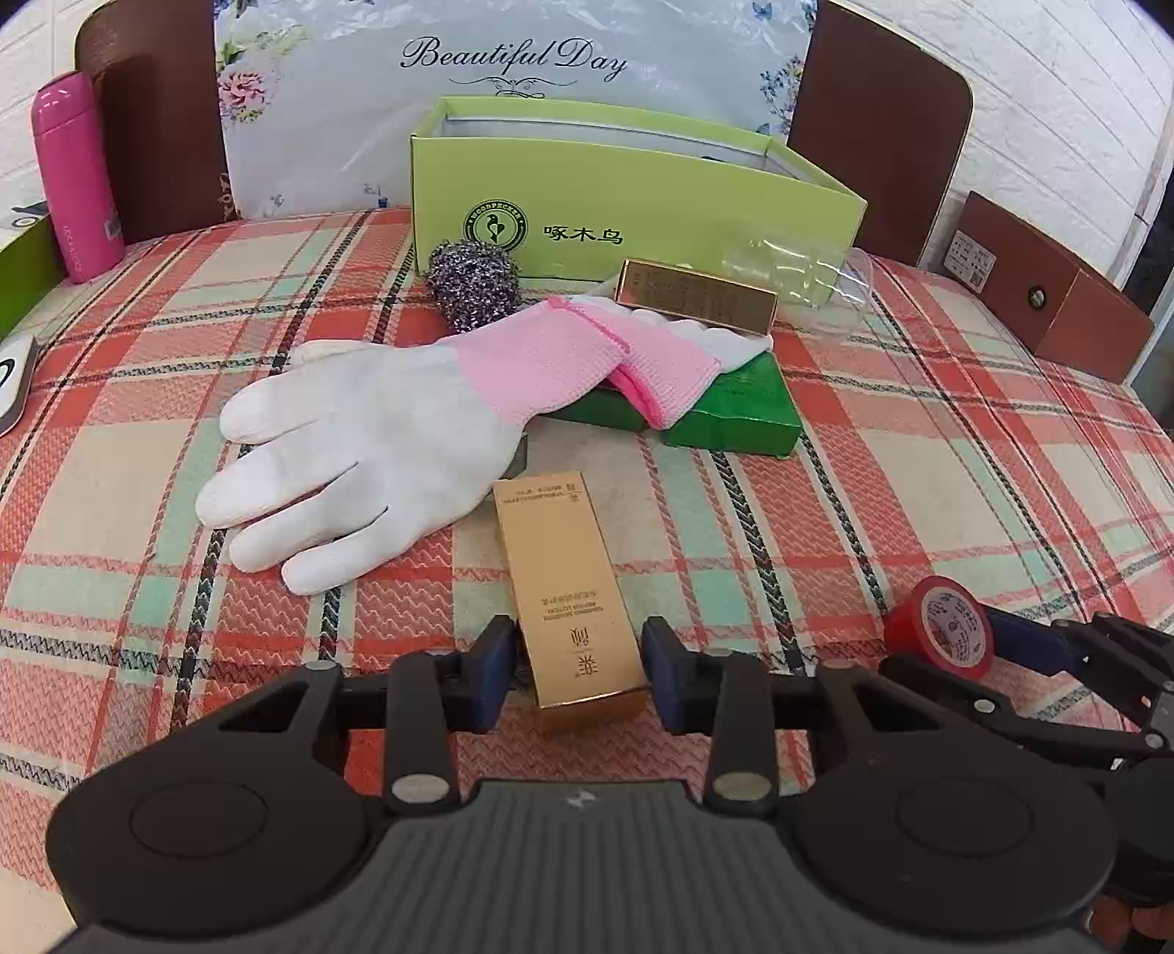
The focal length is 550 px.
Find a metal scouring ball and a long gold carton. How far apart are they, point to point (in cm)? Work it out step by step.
Metal scouring ball: at (472, 275), depth ≈ 24.0 cm
Long gold carton: at (569, 594), depth ≈ 14.7 cm
Gap in the image plane ≈ 14.0 cm
Depth gap = 24.0 - 14.7 = 9.3 cm
Total distance = sqrt(gap in the image plane^2 + depth gap^2) = sqrt(14.0^2 + 9.3^2) = 16.8 cm
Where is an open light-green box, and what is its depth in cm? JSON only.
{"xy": [623, 197], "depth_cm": 27.2}
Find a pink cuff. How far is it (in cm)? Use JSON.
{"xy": [538, 359], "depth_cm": 20.3}
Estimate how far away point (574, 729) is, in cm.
14.5
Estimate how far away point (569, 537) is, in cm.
15.8
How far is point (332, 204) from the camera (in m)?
0.382
